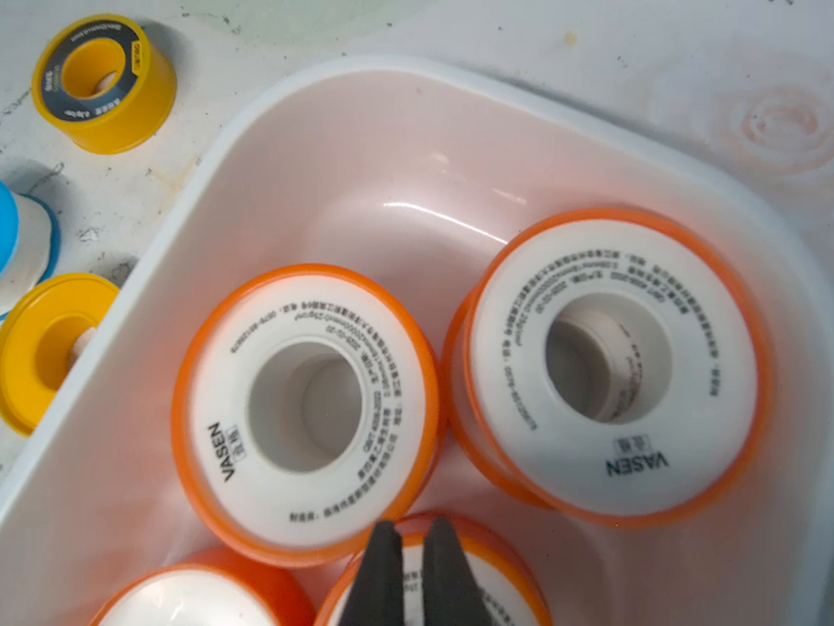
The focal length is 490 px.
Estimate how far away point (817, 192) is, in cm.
17.9
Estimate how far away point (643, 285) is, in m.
0.12
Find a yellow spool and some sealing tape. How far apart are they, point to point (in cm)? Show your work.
Yellow spool: pixel (103, 86), depth ≈ 22.2 cm
Sealing tape: pixel (218, 616), depth ≈ 14.1 cm
Offset across the image ≈ 19.0 cm
Depth offset = 22.2 - 14.1 = 8.1 cm
Distance = sqrt(offset across the image^2 + depth offset^2) = sqrt(19.0^2 + 8.1^2) = 20.7 cm
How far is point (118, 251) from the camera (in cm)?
20.7
